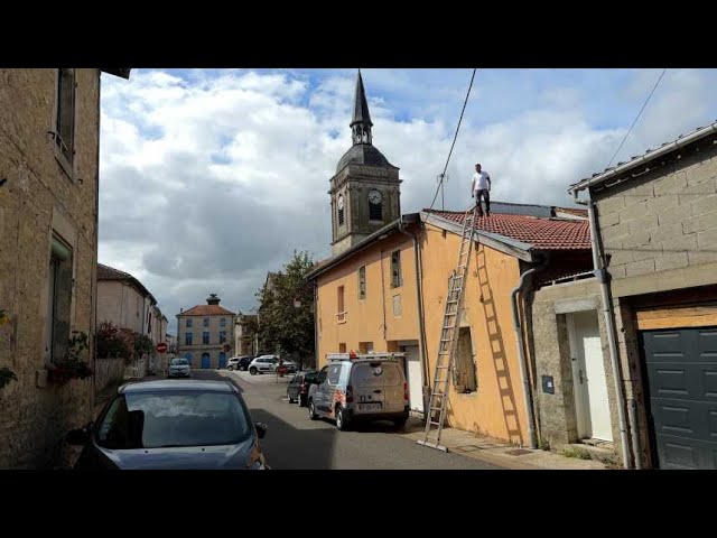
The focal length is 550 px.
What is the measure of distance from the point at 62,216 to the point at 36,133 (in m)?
1.75

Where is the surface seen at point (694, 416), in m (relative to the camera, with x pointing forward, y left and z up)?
(7.23, -4.42, -1.94)

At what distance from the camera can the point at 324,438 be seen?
12281 millimetres

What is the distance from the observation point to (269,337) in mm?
34062

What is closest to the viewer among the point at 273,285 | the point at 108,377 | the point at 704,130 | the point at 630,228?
the point at 704,130

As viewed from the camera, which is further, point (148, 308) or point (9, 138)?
point (148, 308)

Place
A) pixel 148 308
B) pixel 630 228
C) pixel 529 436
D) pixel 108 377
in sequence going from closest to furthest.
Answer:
pixel 630 228
pixel 529 436
pixel 108 377
pixel 148 308

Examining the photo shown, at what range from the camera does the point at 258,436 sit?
5.73 meters

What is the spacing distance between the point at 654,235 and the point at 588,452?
3.62 meters

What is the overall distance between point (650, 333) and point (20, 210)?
8.36m

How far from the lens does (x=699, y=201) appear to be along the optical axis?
23.0 ft

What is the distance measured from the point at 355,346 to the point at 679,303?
1361 centimetres

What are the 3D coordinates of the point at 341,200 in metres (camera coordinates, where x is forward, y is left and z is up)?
(55.59, 1.76, 6.98)

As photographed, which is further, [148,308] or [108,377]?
[148,308]

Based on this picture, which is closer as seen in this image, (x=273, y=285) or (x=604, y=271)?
(x=604, y=271)

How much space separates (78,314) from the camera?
9438 mm

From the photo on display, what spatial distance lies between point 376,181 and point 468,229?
42515mm

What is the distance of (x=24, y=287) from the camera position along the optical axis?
6387mm

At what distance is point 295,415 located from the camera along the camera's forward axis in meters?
17.3

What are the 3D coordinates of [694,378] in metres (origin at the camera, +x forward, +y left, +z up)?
(7.25, -4.43, -1.44)

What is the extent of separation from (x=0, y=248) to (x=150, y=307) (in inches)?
1859

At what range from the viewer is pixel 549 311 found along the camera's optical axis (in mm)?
9820

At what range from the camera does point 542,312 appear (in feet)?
32.9
